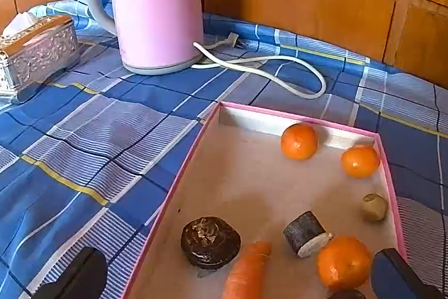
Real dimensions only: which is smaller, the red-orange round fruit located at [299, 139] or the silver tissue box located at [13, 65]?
The red-orange round fruit.

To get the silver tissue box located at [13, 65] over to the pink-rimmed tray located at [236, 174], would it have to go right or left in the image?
Right.

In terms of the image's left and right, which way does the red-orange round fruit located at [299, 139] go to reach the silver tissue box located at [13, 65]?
Left.

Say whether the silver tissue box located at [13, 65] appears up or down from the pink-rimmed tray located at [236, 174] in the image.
Up.

